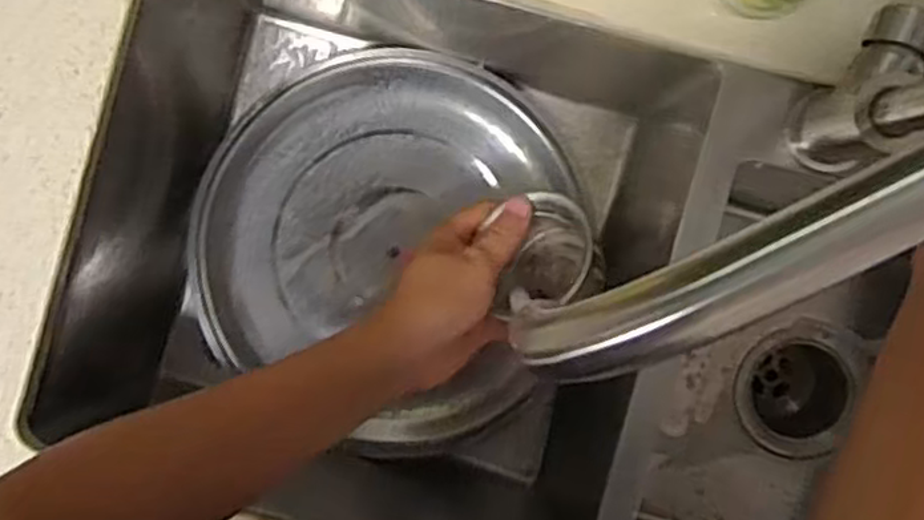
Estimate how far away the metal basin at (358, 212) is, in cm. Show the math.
Edge pixels: (187, 250), (595, 250)
Physical size ≈ 33.6 cm
Size in pixels = 595 − 187 = 408 px
Focal length ≈ 880 px
Depth = focal length × physical size / size in pixels = 880 × 33.6 / 408 = 72.5 cm
